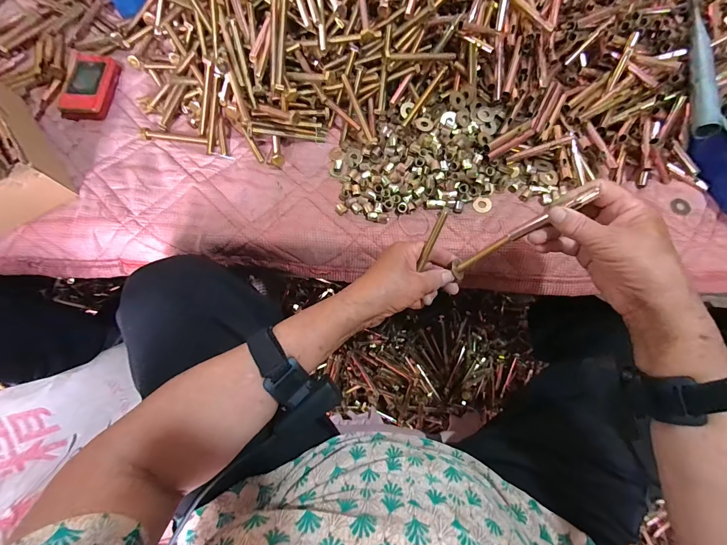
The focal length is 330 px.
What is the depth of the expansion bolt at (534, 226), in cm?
33.4
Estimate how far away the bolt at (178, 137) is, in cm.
46.3
